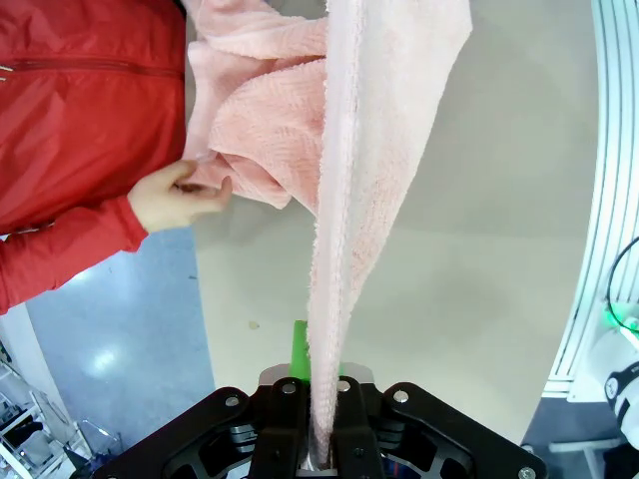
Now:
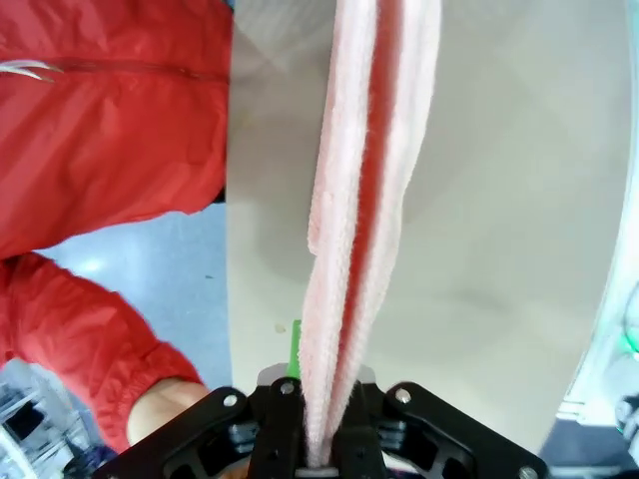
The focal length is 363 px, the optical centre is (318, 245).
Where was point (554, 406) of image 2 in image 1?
[538, 389]
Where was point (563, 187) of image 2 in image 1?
[530, 164]
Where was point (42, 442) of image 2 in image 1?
[45, 456]
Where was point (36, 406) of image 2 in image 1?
[36, 420]
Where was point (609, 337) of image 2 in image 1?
[592, 313]
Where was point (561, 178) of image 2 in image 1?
[527, 155]
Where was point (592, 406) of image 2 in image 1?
[581, 384]
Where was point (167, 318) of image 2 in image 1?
[154, 322]
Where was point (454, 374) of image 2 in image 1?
[432, 361]
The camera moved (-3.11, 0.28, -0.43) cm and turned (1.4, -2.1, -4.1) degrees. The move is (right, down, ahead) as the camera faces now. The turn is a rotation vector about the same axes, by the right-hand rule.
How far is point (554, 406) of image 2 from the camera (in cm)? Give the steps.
In image 1: (538, 389)
Lens distortion: too large to triangulate
Depth ≈ 47.0 cm
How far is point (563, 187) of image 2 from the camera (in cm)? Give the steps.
In image 1: (530, 164)
Lens distortion: too large to triangulate
Depth ≈ 40.0 cm
